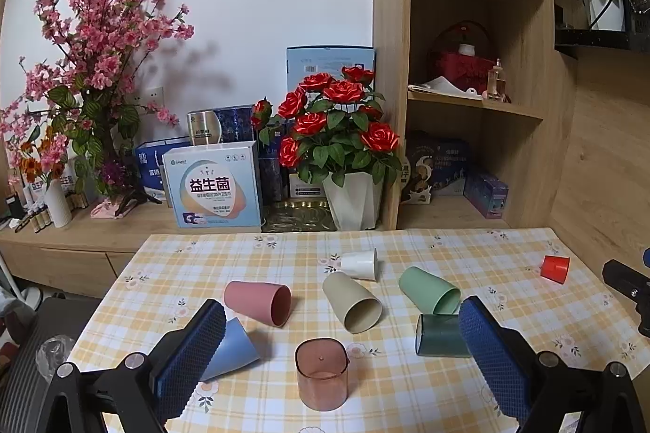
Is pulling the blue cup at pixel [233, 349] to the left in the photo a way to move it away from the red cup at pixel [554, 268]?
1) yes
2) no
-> 1)
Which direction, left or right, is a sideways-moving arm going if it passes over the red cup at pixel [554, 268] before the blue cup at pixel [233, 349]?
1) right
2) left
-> 2)
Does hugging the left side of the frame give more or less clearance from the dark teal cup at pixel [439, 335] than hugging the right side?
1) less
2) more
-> 2)
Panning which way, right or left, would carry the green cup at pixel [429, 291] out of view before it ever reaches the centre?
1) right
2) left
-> 2)
